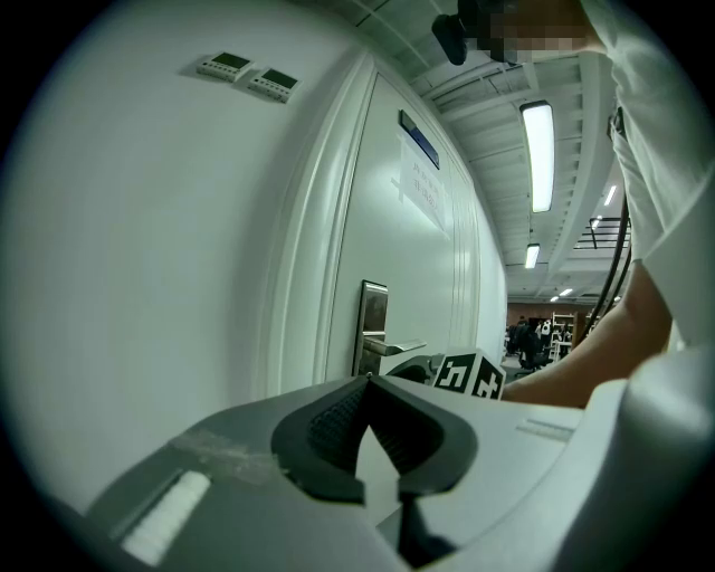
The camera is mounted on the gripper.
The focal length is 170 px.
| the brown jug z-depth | Not visible. |
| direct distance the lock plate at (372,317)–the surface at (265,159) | 34cm. |
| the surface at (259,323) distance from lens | 21cm. |
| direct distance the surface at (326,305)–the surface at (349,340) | 9cm. |
